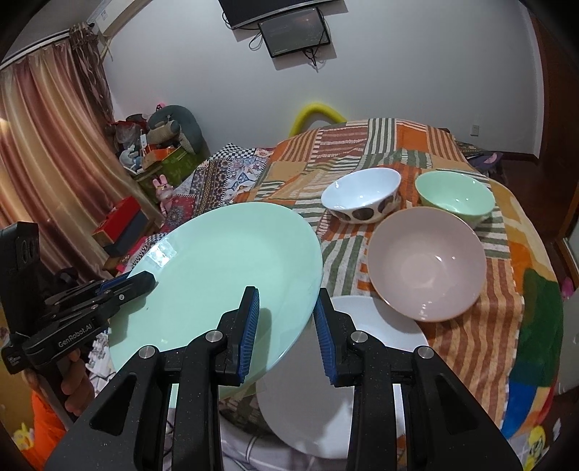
(1) The surface at (167,147) or the surface at (168,313), farther from camera?
Options: the surface at (167,147) | the surface at (168,313)
Solution: the surface at (167,147)
(2) depth check: the surface at (175,105) vs the surface at (163,362), which is farther
Options: the surface at (175,105) | the surface at (163,362)
Solution: the surface at (175,105)
(3) The surface at (373,217) nearer to the lens than the surface at (442,240)?
Options: No | Yes
Solution: No
(4) Measure how far the surface at (442,240) and the surface at (167,147) are from each other.
Options: 90.8 centimeters | 178.3 centimeters
Solution: 178.3 centimeters
